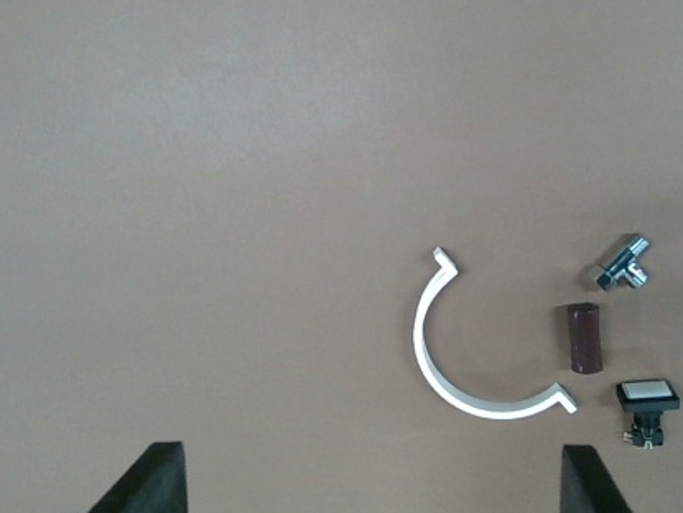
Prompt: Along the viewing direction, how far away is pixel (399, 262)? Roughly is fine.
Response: The depth is 61 centimetres.

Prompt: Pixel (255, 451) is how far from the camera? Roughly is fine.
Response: It's roughly 68 centimetres from the lens.

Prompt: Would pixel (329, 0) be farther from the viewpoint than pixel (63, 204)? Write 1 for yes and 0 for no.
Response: 0

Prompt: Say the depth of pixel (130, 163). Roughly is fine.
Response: Maybe 64 centimetres.

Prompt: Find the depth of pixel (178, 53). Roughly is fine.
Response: I'd estimate 61 centimetres.

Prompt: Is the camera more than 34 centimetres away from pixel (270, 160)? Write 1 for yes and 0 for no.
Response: 1

